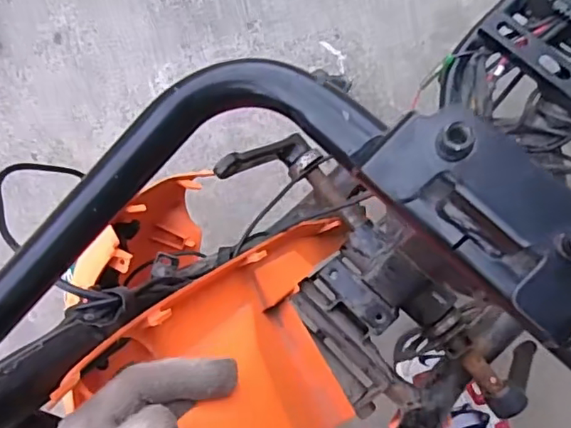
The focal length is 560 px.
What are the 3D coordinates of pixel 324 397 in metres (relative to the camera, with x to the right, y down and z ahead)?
(0.030, 0.156, 0.465)

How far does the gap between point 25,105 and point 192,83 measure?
25.33 inches

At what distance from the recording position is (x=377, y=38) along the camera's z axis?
75.7cm

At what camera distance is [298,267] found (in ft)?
1.577

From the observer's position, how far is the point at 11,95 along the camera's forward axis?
0.742 metres

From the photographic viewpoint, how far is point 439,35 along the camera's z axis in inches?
30.00

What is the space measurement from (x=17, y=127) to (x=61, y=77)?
0.092 metres

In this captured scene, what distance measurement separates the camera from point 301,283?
49.4 centimetres

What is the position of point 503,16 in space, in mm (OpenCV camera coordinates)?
(184, -168, 544)

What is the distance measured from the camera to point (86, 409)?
0.284 metres

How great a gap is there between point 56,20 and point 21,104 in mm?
121

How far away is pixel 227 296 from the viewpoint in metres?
0.421

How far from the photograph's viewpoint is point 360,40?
0.753 meters

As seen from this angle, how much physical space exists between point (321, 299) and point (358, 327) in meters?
0.039

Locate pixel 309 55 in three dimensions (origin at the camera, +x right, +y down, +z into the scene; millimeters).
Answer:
(23, -199, 755)

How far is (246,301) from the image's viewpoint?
431mm
